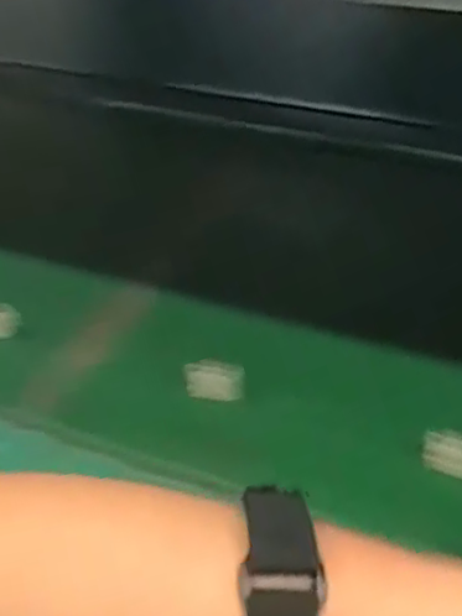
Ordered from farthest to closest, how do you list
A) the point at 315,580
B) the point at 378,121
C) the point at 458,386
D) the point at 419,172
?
the point at 378,121 → the point at 419,172 → the point at 458,386 → the point at 315,580

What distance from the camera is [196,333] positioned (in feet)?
1.78

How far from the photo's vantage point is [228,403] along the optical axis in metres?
0.52

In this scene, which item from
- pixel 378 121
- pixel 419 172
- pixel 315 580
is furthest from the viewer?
pixel 378 121

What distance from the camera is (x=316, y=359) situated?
1.668 feet

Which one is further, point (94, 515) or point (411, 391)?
point (411, 391)

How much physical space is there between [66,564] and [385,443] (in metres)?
0.28

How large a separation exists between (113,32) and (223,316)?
2.525ft

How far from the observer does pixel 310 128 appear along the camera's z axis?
2.536 ft

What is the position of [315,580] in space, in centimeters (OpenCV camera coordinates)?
(2.6, 8.4, 25.6)

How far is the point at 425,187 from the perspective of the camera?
69.6 centimetres

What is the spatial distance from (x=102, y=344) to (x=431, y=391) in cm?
22.3

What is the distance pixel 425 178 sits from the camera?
0.70 meters

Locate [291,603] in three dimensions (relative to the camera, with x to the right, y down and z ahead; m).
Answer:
(0.019, 0.089, 0.252)

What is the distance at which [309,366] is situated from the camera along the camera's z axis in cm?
50.8

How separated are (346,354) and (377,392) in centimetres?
3.0

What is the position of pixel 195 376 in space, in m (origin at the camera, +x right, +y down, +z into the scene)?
(-0.022, 0.042, 0.507)

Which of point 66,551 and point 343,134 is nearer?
point 66,551

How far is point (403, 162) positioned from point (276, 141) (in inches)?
5.04

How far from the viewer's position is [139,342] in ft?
1.81

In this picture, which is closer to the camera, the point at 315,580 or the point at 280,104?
the point at 315,580

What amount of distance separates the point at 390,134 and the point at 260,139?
0.13m

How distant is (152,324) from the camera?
556 millimetres
